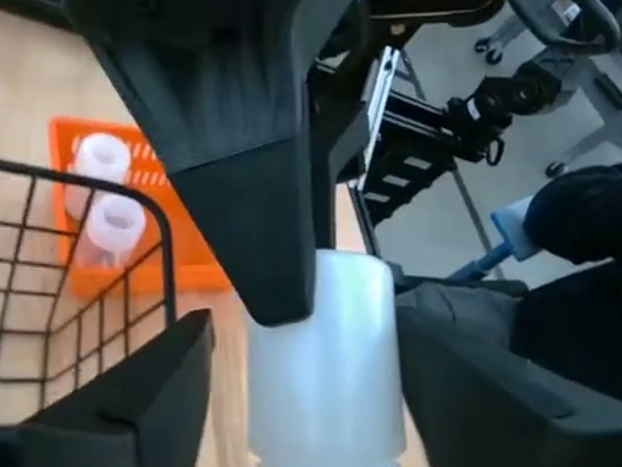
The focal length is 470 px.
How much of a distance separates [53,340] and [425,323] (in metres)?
0.25

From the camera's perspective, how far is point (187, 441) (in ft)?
0.26

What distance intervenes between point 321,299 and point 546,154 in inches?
100.96

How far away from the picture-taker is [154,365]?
7.2 cm

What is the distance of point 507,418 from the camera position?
0.223 feet

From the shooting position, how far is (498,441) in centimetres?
7.0

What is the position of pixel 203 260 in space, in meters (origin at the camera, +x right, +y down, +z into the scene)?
(-0.082, 0.020, 0.348)

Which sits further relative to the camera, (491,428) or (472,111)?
(472,111)

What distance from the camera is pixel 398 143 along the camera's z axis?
0.62 meters

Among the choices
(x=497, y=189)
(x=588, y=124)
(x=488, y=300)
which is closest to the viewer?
(x=488, y=300)

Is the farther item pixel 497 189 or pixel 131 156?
pixel 497 189

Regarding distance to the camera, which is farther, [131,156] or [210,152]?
[131,156]

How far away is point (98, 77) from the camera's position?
384 millimetres

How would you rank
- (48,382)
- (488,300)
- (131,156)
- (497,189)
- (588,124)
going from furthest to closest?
(588,124) → (497,189) → (488,300) → (131,156) → (48,382)

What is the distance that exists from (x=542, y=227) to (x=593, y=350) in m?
0.19

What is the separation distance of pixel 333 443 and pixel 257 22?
0.09 m

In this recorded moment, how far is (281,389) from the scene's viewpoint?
3.72 inches

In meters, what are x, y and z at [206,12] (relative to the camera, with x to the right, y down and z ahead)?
(-0.021, -0.045, 0.093)

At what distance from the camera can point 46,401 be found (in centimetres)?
24.4

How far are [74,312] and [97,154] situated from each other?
0.324 ft

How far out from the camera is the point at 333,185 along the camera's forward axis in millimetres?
146

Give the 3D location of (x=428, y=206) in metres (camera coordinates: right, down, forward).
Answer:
(0.398, -0.091, 1.659)

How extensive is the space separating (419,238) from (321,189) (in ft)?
4.71
